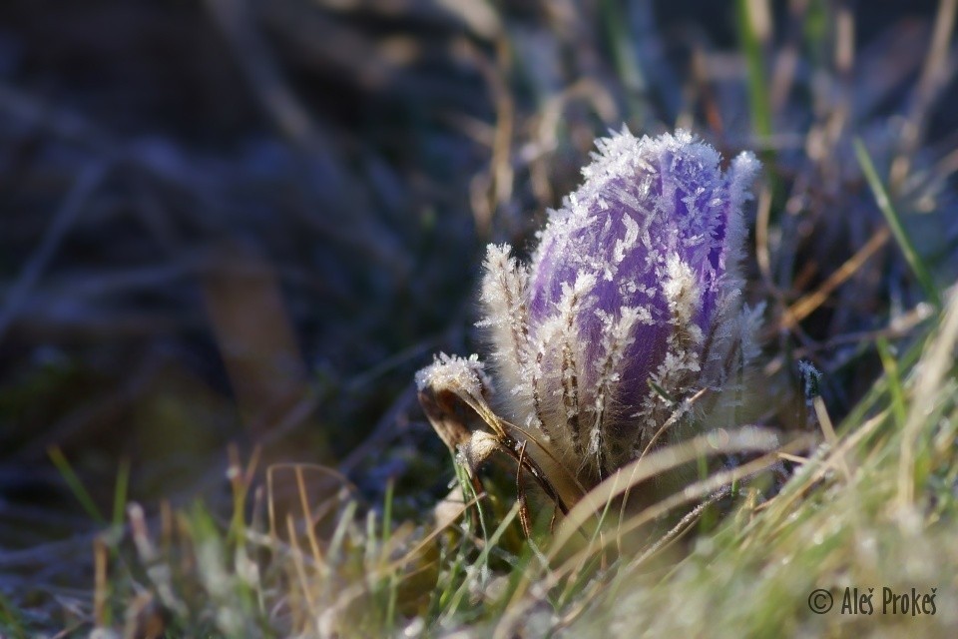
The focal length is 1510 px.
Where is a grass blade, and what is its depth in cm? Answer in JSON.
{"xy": [896, 226], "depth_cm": 18.3}
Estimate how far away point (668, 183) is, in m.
0.151
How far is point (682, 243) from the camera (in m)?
0.150
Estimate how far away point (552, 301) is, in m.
0.154
